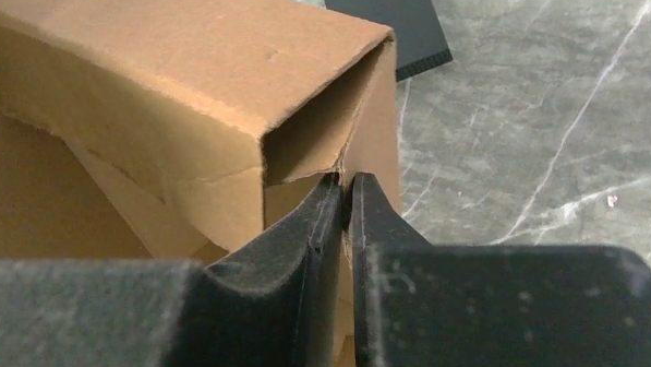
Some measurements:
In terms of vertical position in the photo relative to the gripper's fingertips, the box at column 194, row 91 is further up.
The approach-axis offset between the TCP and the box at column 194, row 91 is 1.2 cm.
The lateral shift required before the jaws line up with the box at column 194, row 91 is 4.4 cm left.
